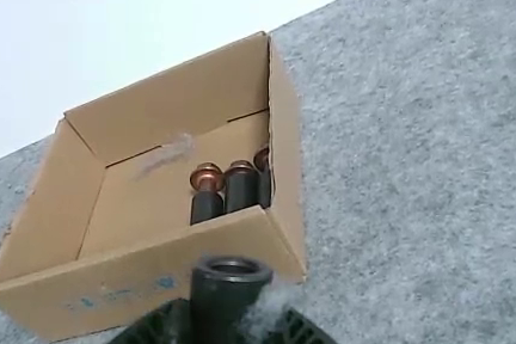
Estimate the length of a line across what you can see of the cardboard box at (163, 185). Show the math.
True size: about 15.7 cm
Endpoints: (11, 225), (299, 151)
Size in pixels = sqrt((299 - 11)^2 + (225 - 151)^2) = 297 px
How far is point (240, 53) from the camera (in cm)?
32.6
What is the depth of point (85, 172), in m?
0.355
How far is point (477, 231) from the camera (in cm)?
21.6
